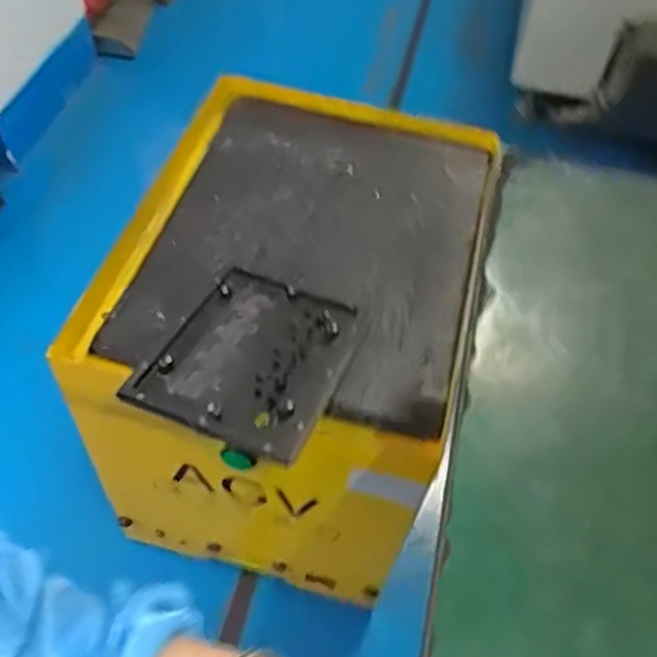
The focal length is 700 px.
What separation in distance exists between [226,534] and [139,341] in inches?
17.61

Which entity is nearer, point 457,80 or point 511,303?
point 511,303

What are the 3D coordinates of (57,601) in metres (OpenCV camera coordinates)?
(-0.148, 0.149, 0.378)

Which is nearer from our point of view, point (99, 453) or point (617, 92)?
point (99, 453)

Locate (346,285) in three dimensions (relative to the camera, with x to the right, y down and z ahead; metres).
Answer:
(0.022, -0.053, 0.861)

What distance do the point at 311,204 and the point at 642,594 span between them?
0.658m

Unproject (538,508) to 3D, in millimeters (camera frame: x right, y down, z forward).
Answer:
(142, 122, 471)

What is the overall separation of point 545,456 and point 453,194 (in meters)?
0.555

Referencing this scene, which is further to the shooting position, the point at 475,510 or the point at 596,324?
the point at 596,324

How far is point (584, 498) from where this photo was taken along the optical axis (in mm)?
474

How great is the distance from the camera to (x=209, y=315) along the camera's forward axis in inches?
31.58

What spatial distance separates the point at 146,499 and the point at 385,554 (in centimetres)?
37.4

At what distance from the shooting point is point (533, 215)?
0.602 metres

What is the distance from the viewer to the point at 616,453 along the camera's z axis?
493 mm

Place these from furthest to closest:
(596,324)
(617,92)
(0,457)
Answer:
(617,92) → (0,457) → (596,324)

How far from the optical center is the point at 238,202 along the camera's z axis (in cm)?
95.1

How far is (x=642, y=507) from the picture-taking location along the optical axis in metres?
0.468

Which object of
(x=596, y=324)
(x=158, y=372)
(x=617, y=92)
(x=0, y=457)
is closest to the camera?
(x=596, y=324)

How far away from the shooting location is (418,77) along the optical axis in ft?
6.466

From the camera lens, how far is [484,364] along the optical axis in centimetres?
52.9

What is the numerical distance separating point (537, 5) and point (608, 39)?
18.9 centimetres

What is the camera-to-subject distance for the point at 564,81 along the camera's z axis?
1.763 m

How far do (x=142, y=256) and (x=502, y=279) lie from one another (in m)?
0.496
